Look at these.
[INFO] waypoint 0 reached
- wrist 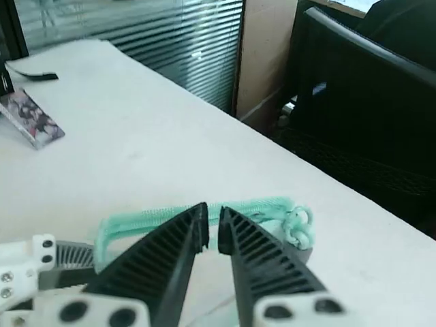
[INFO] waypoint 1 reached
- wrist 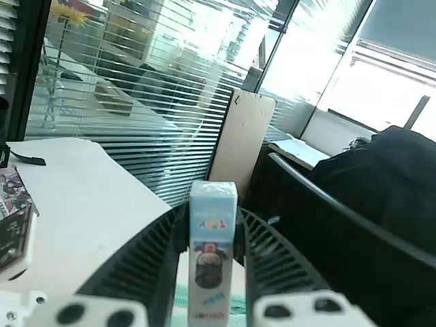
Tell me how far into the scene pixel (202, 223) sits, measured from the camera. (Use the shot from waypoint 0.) 12.5 cm.
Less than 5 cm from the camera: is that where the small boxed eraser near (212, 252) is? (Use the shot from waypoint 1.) No.
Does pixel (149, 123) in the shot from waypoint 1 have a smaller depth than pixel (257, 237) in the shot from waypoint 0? No.
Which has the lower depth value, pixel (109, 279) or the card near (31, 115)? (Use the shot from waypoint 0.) Pixel (109, 279).
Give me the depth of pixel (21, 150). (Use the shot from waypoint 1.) 65.2 cm.
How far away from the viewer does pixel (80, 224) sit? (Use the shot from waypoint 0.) 38.1 cm.
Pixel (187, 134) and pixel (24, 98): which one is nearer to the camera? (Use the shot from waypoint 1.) Pixel (24, 98).
